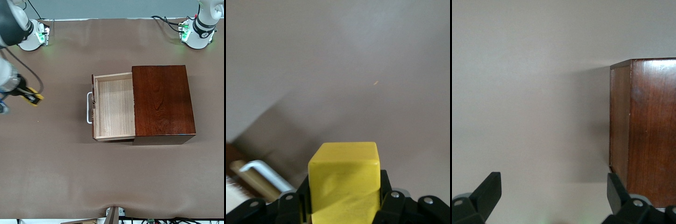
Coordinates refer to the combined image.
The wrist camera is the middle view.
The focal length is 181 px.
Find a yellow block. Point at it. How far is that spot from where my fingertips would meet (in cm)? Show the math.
Where the fingertips would meet: at (347, 178), depth: about 16.4 cm
Yellow block: at (344, 179), depth: about 12.5 cm
Forward = object depth - fingertip depth = 12.5 - 16.4 = -3.9 cm
Right of the fingertips: about 0.0 cm
Down from the fingertips: about -1.3 cm
Straight-line distance = sqrt(forward^2 + right^2 + down^2) = sqrt((-3.9)^2 + 0.0^2 + (-1.3)^2) = 4.1 cm
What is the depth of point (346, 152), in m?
0.144
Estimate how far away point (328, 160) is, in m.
0.127
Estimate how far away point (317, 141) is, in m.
0.486
